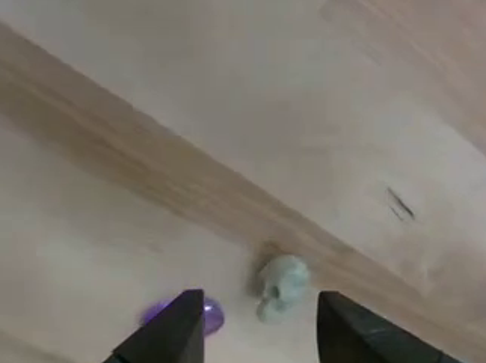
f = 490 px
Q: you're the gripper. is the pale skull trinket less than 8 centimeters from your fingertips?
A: yes
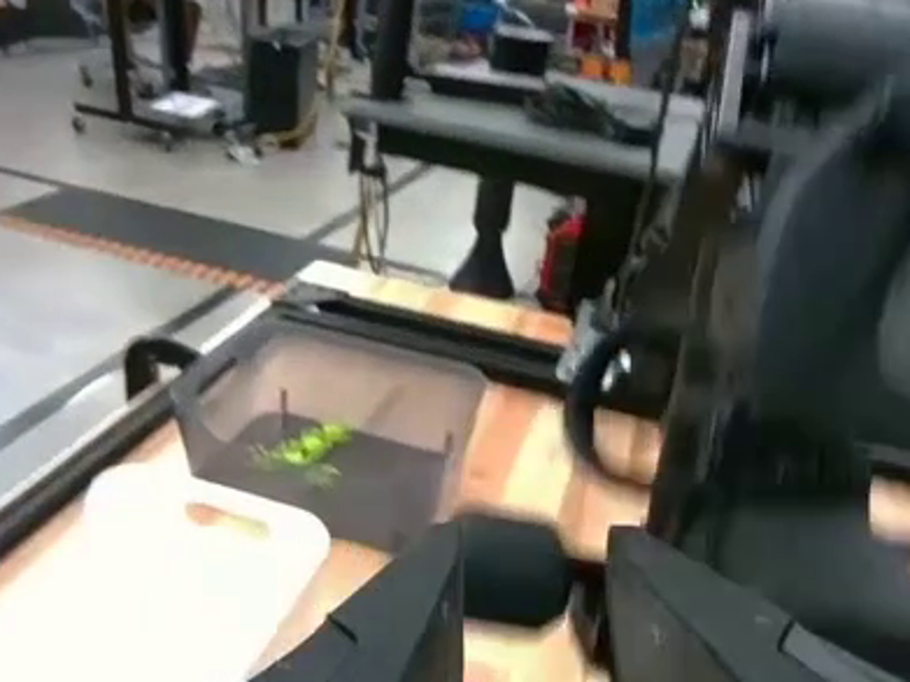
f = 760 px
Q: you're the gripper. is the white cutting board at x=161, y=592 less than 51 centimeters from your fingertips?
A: yes
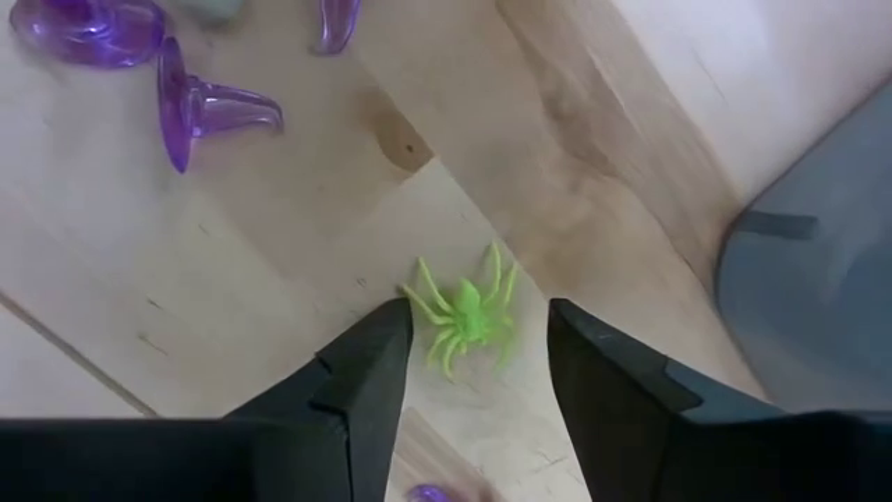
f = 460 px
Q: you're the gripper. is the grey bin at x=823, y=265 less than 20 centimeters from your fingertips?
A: yes
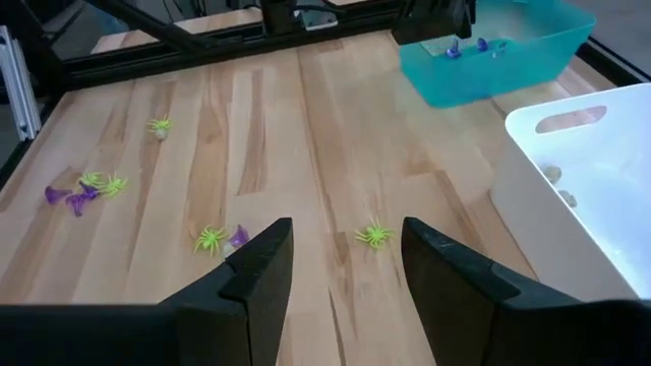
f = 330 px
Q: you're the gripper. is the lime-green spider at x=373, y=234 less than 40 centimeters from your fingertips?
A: yes
